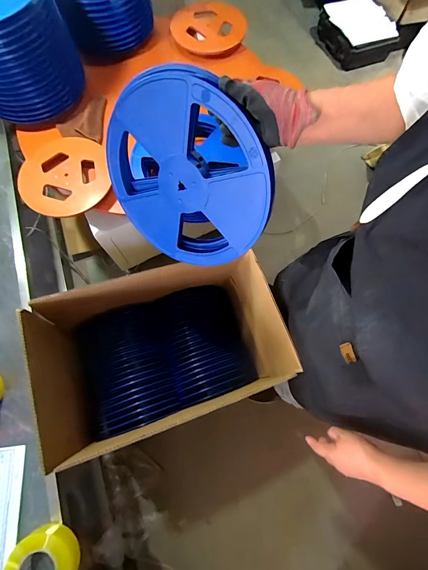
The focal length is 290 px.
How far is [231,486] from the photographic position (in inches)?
44.55

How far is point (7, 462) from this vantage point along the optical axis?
701 millimetres

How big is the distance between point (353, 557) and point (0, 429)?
1205 mm

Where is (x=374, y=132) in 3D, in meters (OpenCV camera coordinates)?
(0.203, -0.192, 0.367)

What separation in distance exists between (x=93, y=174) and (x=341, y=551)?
4.993ft

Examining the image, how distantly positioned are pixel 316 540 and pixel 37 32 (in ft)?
5.988

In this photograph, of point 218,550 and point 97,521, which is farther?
point 218,550

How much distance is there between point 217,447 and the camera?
1182 mm

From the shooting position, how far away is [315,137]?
1.258 ft

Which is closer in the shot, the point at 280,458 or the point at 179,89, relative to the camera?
the point at 179,89

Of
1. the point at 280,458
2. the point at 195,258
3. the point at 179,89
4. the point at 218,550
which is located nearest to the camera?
the point at 179,89

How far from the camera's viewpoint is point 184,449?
115.9cm

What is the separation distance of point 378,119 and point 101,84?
108.4cm

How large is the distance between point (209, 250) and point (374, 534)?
122.2cm

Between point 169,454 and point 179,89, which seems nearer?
point 179,89

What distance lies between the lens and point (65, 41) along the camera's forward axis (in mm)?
893

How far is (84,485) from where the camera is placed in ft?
3.175

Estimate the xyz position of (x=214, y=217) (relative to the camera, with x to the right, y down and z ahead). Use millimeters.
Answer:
(1, -123, 526)

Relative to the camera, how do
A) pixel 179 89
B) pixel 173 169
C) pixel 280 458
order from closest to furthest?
pixel 179 89 < pixel 173 169 < pixel 280 458

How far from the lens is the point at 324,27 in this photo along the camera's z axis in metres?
1.839

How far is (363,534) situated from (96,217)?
1.441m

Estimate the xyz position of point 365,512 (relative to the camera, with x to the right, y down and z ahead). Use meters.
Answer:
(0.565, 0.845, 1.080)

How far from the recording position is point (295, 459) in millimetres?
1181
